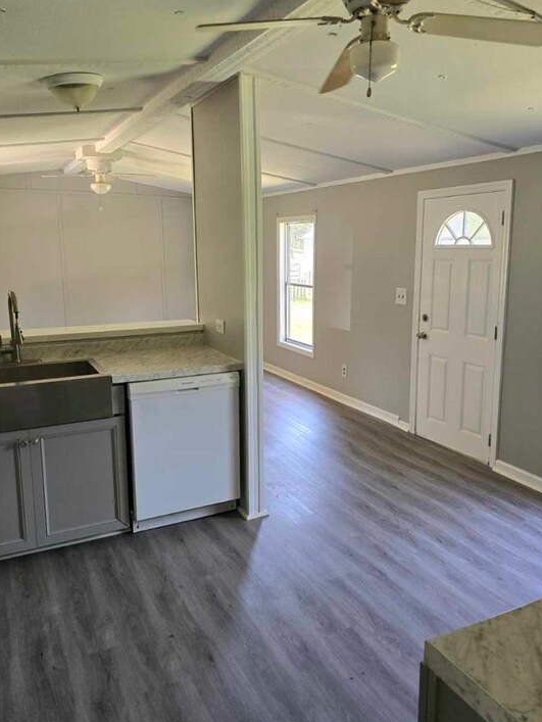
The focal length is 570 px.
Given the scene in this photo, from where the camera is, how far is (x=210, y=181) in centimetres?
356

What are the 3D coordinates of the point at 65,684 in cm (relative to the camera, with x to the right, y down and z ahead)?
(-77, 121, 218)

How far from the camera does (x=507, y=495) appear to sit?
3.79 m

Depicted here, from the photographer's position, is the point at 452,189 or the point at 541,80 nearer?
the point at 541,80

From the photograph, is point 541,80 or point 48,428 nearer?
point 541,80

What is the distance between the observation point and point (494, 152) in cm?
397

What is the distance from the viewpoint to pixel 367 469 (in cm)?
423

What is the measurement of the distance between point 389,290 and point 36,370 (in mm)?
3113

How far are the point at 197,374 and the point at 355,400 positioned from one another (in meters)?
2.85

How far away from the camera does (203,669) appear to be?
2.25 meters

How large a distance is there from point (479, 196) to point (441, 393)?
1575 mm

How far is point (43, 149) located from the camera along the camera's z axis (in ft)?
15.7

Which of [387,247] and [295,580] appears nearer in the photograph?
[295,580]

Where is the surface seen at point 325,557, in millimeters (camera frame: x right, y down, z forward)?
(289, 1042, 3054)

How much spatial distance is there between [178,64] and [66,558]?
2573 mm

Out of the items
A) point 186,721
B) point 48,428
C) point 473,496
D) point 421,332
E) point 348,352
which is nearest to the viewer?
point 186,721

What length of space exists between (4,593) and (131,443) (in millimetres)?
914

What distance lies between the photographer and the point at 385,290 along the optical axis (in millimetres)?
5240

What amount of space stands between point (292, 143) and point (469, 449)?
2.74m

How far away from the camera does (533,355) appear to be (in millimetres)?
3865

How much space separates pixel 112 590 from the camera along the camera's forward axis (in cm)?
277

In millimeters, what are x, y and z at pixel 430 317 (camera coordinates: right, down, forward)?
(1325, -365, 4726)

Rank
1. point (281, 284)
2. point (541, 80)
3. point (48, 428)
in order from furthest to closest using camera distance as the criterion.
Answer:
point (281, 284) > point (48, 428) > point (541, 80)
